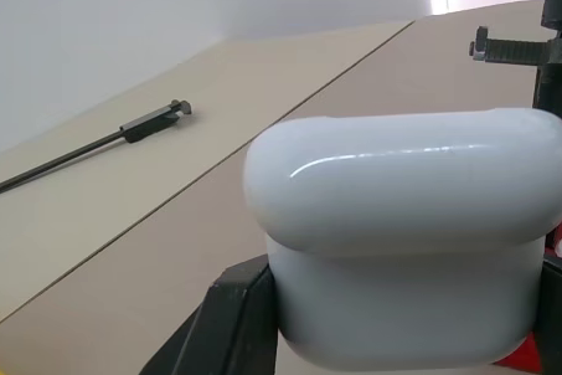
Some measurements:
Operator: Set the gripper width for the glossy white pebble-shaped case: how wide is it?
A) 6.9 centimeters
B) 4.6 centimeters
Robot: B
